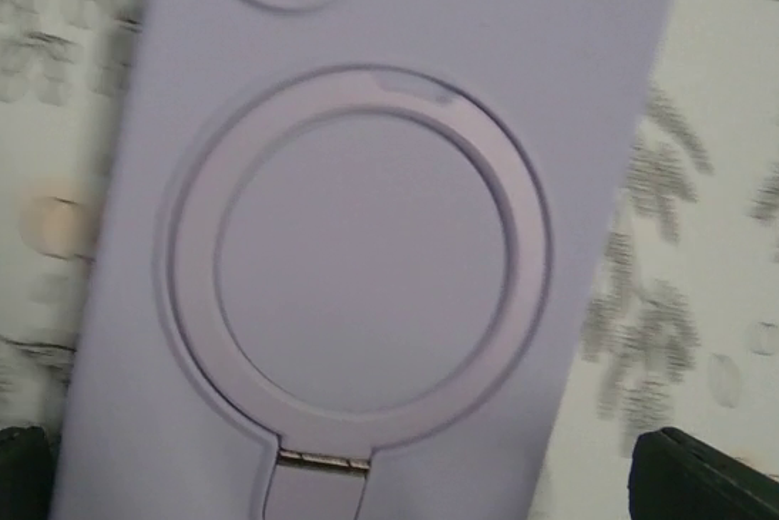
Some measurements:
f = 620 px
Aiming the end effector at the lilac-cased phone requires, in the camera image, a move up.
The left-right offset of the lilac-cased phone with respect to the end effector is 3 millimetres right.
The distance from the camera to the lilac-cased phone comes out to 91 millimetres.
